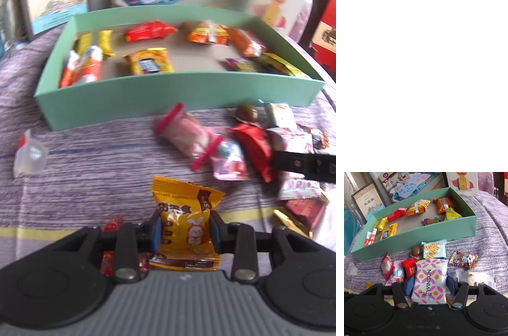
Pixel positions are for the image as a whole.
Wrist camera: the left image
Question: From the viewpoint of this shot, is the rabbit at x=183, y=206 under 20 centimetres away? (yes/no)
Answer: Yes.

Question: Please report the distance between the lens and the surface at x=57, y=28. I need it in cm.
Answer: 30.3 centimetres from the camera.

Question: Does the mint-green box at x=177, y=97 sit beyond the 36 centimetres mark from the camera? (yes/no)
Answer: No.

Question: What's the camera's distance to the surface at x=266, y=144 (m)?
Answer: The depth is 0.195 metres.

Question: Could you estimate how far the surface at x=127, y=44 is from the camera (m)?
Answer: It's about 0.296 metres away.

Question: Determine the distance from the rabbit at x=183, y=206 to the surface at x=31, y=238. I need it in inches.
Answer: Around 5.8 inches, point to point.

